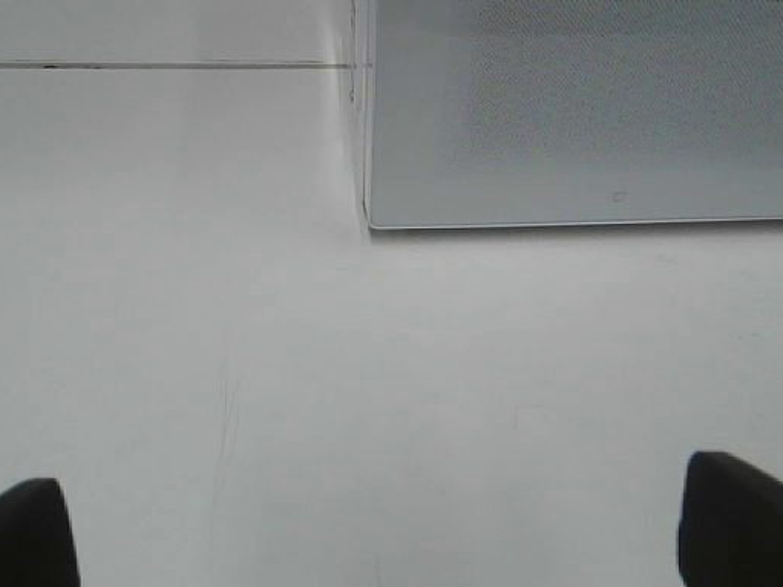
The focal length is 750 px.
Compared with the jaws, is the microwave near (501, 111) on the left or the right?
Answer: right
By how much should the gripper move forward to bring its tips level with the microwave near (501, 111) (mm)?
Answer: 376
